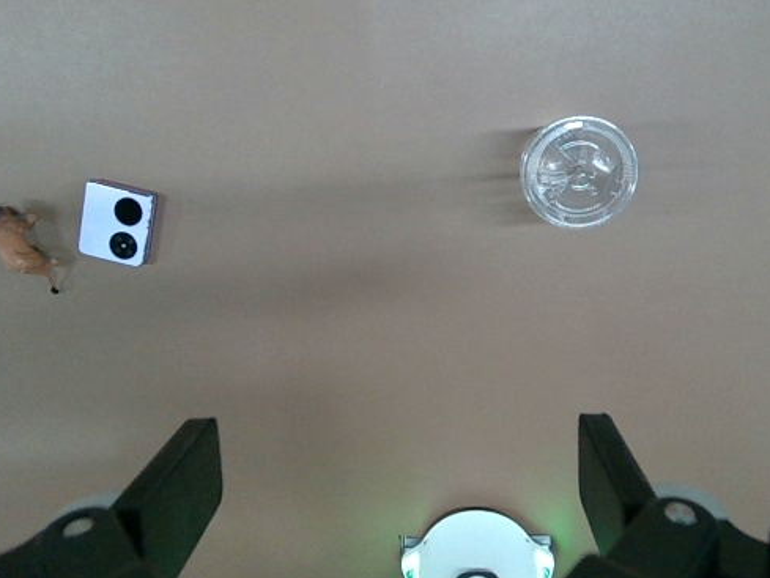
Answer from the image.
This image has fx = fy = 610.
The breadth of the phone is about 8.3 centimetres.
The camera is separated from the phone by 66.6 centimetres.
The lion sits 65.7 centimetres from the camera.
